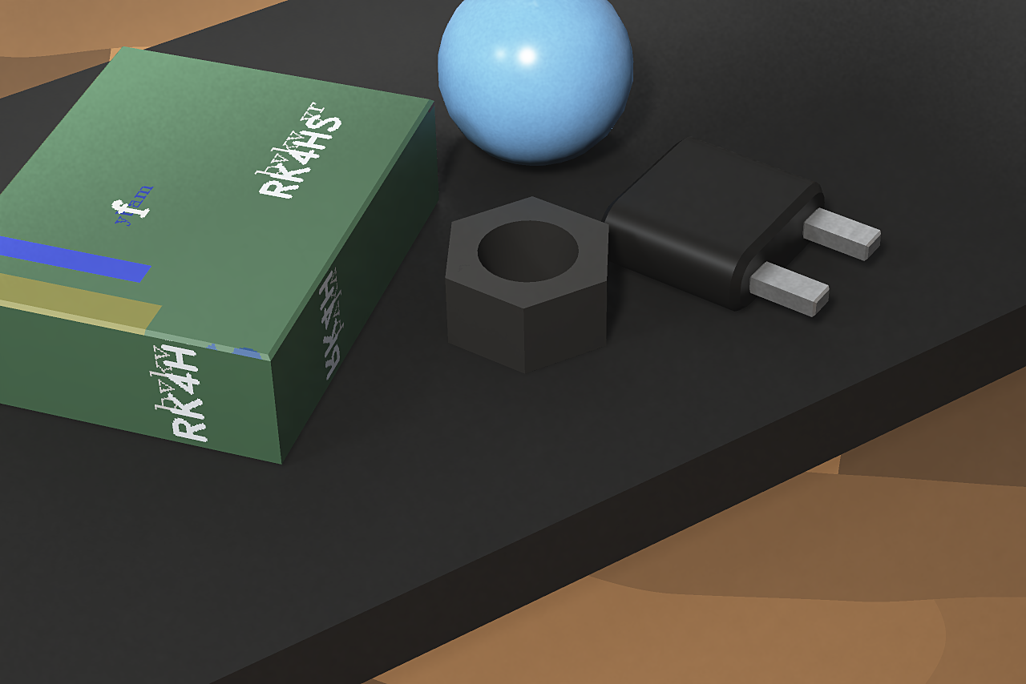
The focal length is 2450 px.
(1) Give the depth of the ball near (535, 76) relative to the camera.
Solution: 51.4 cm.
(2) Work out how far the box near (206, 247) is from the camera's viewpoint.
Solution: 47.7 cm.
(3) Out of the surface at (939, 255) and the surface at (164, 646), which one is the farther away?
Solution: The surface at (939, 255).
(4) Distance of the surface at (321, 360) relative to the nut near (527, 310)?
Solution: 4.1 cm.
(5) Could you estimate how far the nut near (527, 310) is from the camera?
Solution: 47.8 cm.
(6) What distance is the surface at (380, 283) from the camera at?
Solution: 50.5 cm.
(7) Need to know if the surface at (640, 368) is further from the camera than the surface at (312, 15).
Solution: Nope.
